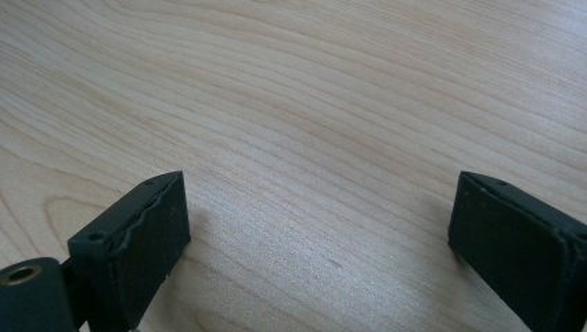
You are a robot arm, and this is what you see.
In the real scene, the spot at (237, 112) and the spot at (320, 25) are separated by 6.4cm, point to point.
The real-world distance between the spot at (507, 191) and the spot at (411, 62) is approximately 8.2cm.
The depth of the spot at (414, 26) is 14.5cm.
The segment joining the spot at (565, 57) and the spot at (184, 105) has a length of 16.9cm.
The spot at (507, 191) lies at roughly 7.0cm from the camera.
Measured from the camera, the spot at (320, 25) is 14.6cm away.
Seen from the camera, the spot at (565, 57) lies at a depth of 13.5cm.
